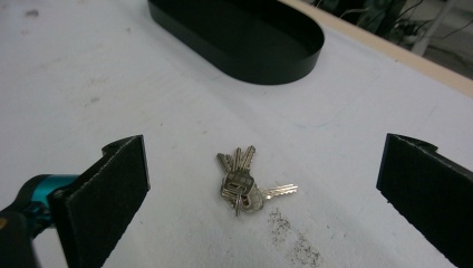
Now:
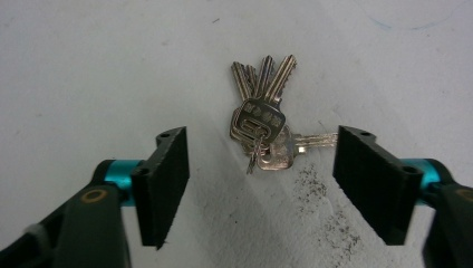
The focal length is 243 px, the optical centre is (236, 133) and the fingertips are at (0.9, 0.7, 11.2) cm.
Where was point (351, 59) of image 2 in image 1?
[287, 145]
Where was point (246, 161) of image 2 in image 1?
[233, 212]
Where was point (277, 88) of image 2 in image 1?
[246, 163]
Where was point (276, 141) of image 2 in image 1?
[250, 193]
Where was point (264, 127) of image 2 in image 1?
[242, 186]
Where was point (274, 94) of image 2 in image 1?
[245, 167]
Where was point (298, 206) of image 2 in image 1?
[273, 237]
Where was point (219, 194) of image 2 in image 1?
[217, 237]
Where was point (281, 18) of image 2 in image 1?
[243, 127]
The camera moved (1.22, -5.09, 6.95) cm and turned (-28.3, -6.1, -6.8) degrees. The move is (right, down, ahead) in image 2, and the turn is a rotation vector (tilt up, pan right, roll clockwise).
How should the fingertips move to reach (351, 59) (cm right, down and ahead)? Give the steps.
Match in image 1: (287, 145)
Lens distortion: small
Corrected for the turn = (287, 145) rotated by (28.3, 6.1, 6.8) degrees = (328, 25)
Parallax in y = 25 − 59 = -34 px
Pixels from centre = 25 − 133 = -108 px
Depth = (focal length × move down − pixels from centre × move ahead) ÷ parallax = (243 × (-5.09) − (-108) × 6.95) ÷ (-34) = (-1236.87 − (-750.6)) ÷ (-34) = -486.27 ÷ (-34) = 14.3 cm
Right of the camera = (x − centre x) × depth ÷ focal length = (351 − 236) × 14.3 ÷ 243 = 6.8 cm
Down from the camera = (y − centre y) × depth ÷ focal length = (59 − 133) × 14.3 ÷ 243 = -4.4 cm
Offset = (right, down, depth) − fingertips = (6.8, -4.4, 14.3) − (0.9, 0.7, 11.2) = (5.9, -5.1, 3.1) cm
Would closing now pinch that exact spot? no
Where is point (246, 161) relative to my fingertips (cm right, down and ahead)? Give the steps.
Match in image 1: (233, 212)
Lens distortion: small
Corrected for the turn = (233, 212) rotated by (28.3, 6.1, 6.8) degrees = (257, 90)
Parallax in y = 90 − 161 = -71 px
Pixels from centre = 90 − 133 = -43 px
Depth = (focal length × move down − pixels from centre × move ahead) ÷ parallax = (243 × (-5.09) − (-43) × 6.95) ÷ (-71) = (-1236.87 − (-298.85)) ÷ (-71) = -938.02 ÷ (-71) = 13.2 cm
Right of the camera = (x − centre x) × depth ÷ focal length = (246 − 236) × 13.2 ÷ 243 = 0.5 cm
Down from the camera = (y − centre y) × depth ÷ focal length = (161 − 133) × 13.2 ÷ 243 = 1.5 cm
Offset = (right, down, depth) − fingertips = (0.5, 1.5, 13.2) − (0.9, 0.7, 11.2) = (-0.4, 0.8, 2.0) cm
Would closing now pinch that exact spot? no
